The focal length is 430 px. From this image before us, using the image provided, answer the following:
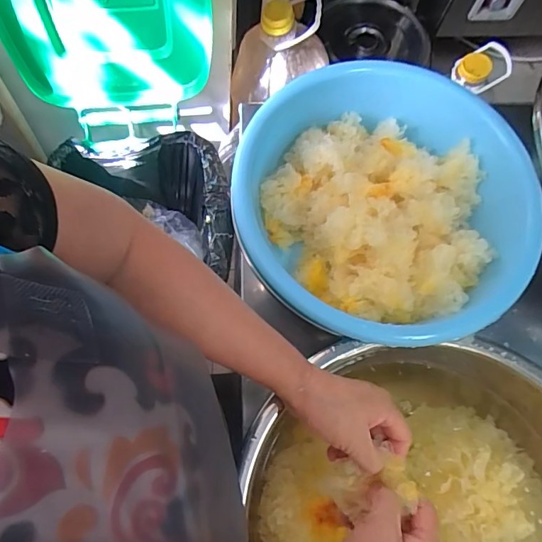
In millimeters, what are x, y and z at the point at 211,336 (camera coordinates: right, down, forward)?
(-53, 56, 357)

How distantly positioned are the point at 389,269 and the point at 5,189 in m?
0.39

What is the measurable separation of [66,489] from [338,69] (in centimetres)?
53.9

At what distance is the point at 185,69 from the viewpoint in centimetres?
88.4

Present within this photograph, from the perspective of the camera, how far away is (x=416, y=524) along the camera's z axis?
36.5cm

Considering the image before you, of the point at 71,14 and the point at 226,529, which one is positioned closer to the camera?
the point at 226,529

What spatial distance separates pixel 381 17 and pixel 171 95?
89.9 cm

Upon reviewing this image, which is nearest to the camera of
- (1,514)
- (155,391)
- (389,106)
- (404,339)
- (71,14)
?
(1,514)

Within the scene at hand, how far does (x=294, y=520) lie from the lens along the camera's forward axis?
430 mm

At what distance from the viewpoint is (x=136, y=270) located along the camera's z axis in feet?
1.08

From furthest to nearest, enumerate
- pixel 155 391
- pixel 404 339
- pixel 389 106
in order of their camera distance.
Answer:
pixel 389 106 > pixel 404 339 > pixel 155 391

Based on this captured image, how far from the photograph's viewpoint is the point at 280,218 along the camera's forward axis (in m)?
0.56

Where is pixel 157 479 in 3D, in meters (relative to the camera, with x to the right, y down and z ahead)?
(-0.055, 0.100, 0.196)

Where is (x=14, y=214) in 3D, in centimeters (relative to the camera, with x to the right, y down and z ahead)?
(-14.0, -3.0, 22.1)

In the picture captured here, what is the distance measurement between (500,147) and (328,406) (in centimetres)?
40.1

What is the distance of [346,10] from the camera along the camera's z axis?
145.5 cm

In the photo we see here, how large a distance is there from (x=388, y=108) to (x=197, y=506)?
0.54m

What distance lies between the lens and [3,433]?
14.7 cm

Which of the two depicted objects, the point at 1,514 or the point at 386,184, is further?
the point at 386,184

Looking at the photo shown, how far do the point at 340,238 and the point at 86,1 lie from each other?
0.62 meters

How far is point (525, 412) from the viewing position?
497mm

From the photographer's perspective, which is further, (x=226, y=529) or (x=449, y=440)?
(x=449, y=440)

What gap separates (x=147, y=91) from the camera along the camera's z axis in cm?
90.3
